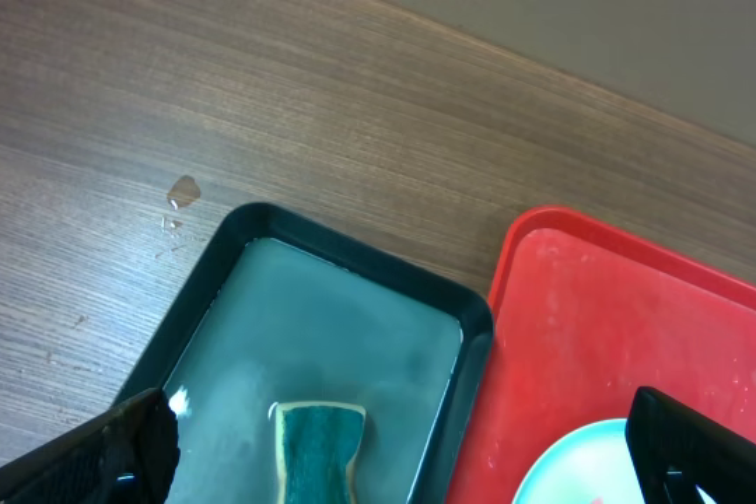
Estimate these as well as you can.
> Which way is the green sponge from the fingertips, left or right, and how far in centimetres?
left: 4.7 cm
> tell me up or down in the wrist image to point at the green sponge
down
> Checking: how far is the green sponge from my camera right now in centimetres?
26.3 cm
